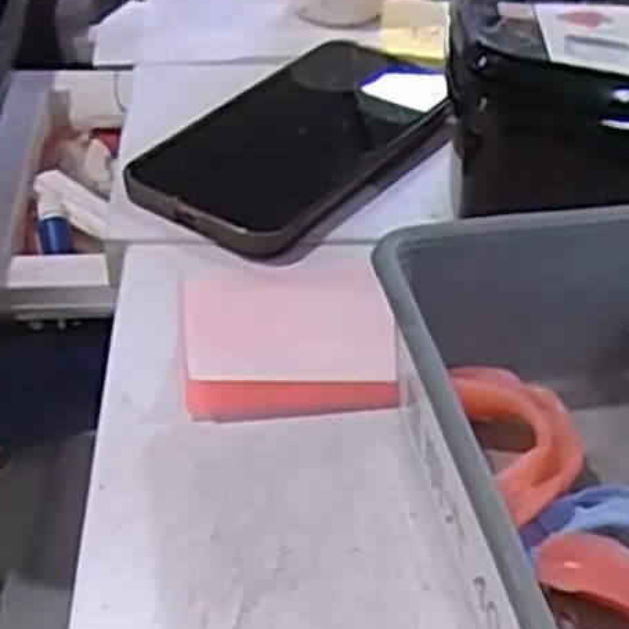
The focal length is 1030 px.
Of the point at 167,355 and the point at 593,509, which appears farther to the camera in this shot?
the point at 167,355

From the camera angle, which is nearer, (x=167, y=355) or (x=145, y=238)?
(x=167, y=355)

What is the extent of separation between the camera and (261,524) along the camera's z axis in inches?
11.92

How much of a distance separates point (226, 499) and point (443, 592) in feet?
0.23

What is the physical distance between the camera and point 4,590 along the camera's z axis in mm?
1249

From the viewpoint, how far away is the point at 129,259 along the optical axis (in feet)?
1.31

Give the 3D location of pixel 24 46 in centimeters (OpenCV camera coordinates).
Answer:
(-21.8, -20.2, 78.4)

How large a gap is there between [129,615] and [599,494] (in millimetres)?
138

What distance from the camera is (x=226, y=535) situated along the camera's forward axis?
300 millimetres

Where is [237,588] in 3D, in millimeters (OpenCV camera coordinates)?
(-21, 76, 286)

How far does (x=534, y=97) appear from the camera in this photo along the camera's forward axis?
36.0cm

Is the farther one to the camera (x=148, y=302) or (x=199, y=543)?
(x=148, y=302)

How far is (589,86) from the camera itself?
354 millimetres

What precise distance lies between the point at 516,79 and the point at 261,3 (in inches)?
10.40

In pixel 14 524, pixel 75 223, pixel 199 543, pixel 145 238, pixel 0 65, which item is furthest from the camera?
pixel 14 524

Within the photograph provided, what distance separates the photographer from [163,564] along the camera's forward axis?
29.3 cm

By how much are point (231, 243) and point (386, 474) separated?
125 mm

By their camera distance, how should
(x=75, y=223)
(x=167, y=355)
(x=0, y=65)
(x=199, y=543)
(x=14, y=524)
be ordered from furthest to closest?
(x=14, y=524) > (x=0, y=65) > (x=75, y=223) > (x=167, y=355) > (x=199, y=543)

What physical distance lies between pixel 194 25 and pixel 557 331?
1.017 ft

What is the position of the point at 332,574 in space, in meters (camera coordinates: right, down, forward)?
(0.005, 0.073, 0.291)

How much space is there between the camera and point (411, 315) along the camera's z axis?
273 mm

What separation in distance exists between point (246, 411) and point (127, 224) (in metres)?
0.12

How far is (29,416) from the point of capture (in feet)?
3.94
